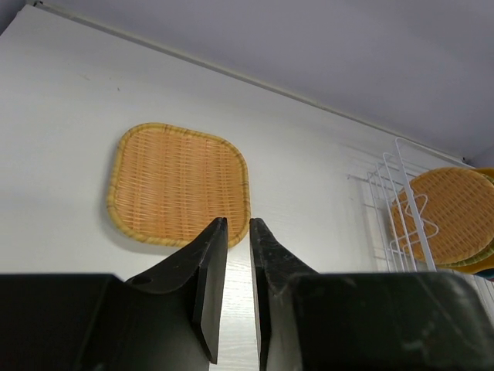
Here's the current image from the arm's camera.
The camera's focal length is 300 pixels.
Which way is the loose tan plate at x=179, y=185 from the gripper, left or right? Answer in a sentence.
With the gripper as reference, the loose tan plate at x=179, y=185 sits to the left.

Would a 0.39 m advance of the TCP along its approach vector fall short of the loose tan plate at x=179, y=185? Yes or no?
no

